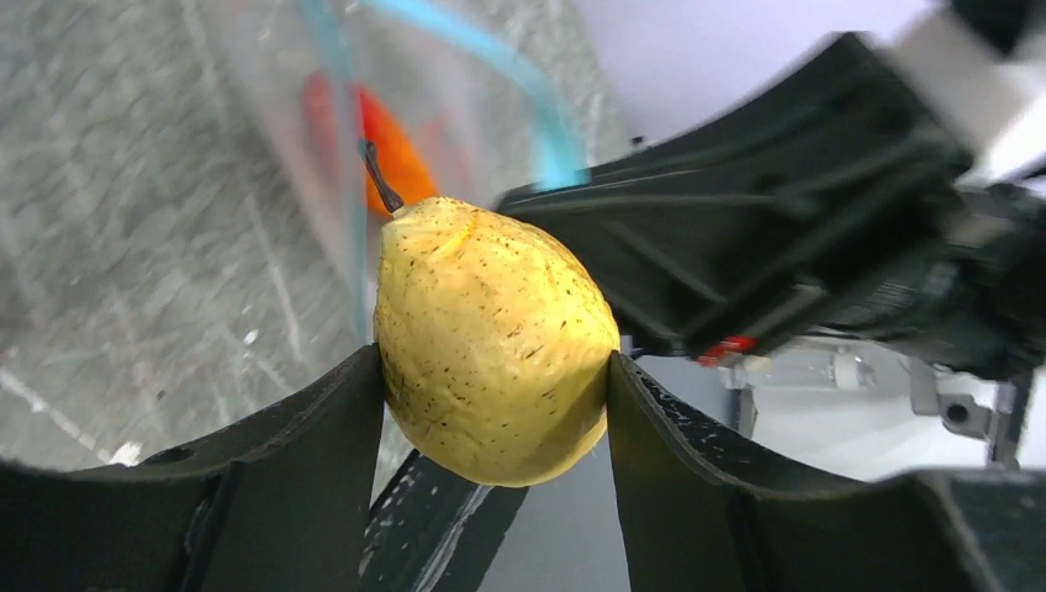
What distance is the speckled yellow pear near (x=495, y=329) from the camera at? Around 12.5 cm.
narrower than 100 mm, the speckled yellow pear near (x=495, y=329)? Yes.
